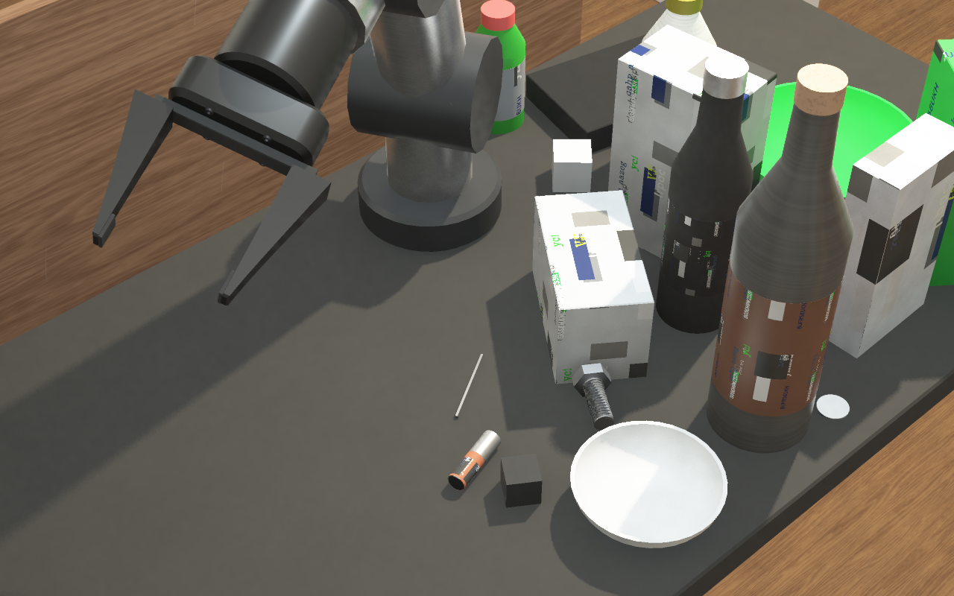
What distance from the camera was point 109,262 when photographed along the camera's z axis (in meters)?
1.483

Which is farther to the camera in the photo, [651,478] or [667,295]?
[667,295]

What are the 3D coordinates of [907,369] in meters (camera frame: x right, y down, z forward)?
(0.329, 0.054, 1.113)

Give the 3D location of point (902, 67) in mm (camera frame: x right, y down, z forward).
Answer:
(412, -223, 1405)

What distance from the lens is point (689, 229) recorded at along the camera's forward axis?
1.073 metres

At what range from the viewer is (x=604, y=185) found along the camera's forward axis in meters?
1.276

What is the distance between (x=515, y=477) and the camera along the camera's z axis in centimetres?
100.5

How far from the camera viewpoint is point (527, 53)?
5.789ft

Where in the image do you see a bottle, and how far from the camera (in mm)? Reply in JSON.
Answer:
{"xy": [784, 280], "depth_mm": 937}

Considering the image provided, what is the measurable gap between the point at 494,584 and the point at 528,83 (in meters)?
0.552

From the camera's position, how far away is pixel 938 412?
212.8cm

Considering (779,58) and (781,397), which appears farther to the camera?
(779,58)

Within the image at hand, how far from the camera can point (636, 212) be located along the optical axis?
1193 mm

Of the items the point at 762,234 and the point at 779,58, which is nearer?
the point at 762,234

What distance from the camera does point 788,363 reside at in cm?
98.8

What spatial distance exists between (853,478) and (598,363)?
1.070m

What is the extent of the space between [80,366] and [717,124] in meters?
0.514

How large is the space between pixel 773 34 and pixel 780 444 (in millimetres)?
548
